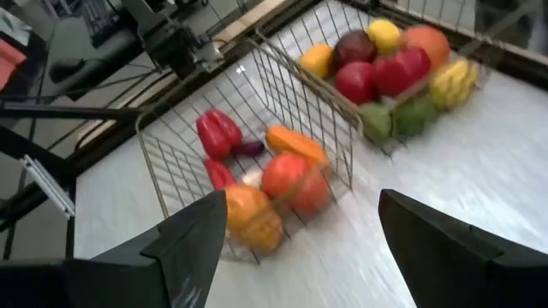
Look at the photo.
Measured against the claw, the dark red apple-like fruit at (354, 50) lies right.
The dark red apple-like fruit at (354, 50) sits 43.1 cm from the camera.
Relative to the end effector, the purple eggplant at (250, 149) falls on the left.
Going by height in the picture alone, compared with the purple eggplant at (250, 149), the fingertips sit lower.
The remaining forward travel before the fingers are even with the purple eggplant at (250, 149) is 33.3 cm.
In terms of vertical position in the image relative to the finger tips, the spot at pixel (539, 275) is further down.
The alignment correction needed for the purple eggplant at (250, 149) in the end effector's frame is 5.3 cm left and 9.3 cm down.
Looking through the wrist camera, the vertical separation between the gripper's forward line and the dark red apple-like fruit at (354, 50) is 6.0 cm up.
